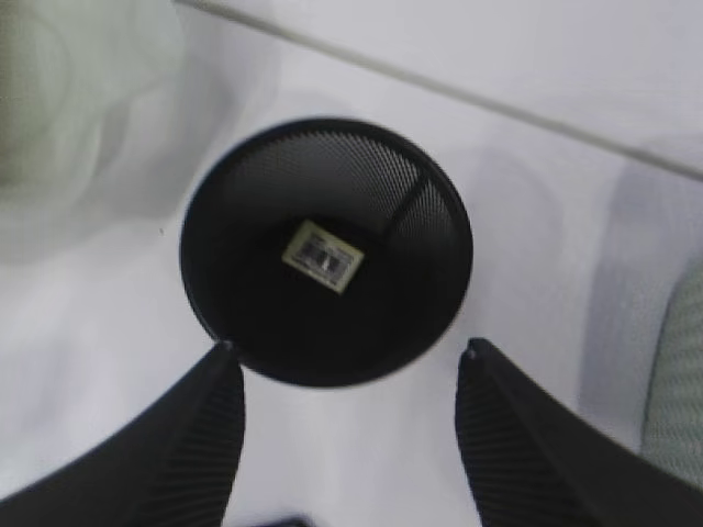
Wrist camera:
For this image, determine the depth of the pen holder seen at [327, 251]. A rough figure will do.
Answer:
The pen holder seen at [327, 251] sits about 244 millimetres away.
